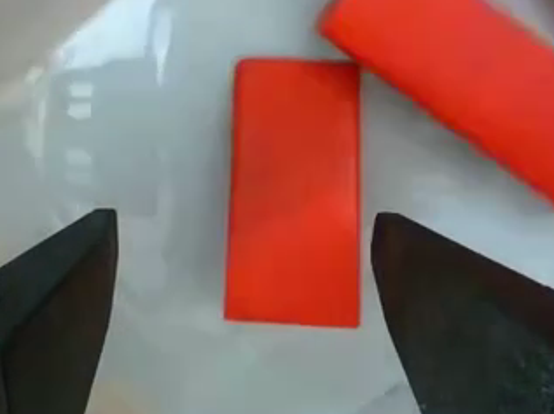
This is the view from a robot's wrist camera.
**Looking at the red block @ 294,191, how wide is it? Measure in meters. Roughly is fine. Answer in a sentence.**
The real width of the red block @ 294,191 is roughly 0.03 m.

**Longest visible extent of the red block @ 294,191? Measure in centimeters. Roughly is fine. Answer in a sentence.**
The longest side of the red block @ 294,191 is approximately 6 cm.

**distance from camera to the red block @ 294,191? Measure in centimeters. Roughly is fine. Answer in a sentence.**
Relative to the camera, the red block @ 294,191 sits at a depth of 14 cm.

